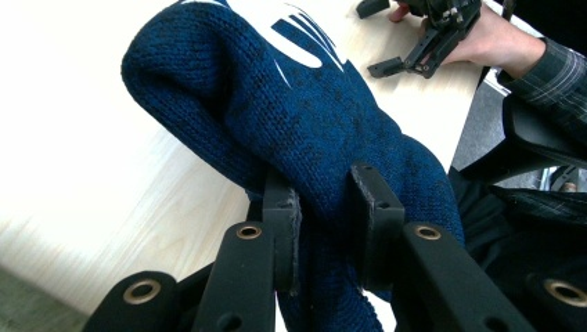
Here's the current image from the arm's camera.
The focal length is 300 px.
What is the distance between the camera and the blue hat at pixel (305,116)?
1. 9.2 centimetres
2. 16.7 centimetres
1

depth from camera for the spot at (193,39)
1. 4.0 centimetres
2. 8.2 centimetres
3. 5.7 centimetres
2

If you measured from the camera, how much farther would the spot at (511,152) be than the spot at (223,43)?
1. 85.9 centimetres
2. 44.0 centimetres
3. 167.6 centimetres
2

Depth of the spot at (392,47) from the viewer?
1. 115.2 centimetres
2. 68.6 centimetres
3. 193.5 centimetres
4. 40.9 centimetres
4

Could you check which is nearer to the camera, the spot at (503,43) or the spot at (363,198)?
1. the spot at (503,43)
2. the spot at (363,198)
2

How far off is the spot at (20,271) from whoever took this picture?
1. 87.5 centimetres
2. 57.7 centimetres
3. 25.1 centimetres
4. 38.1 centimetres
3

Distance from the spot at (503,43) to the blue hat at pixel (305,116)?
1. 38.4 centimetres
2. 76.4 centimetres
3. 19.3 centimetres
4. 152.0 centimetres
1

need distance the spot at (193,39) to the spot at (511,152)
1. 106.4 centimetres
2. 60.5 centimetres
2

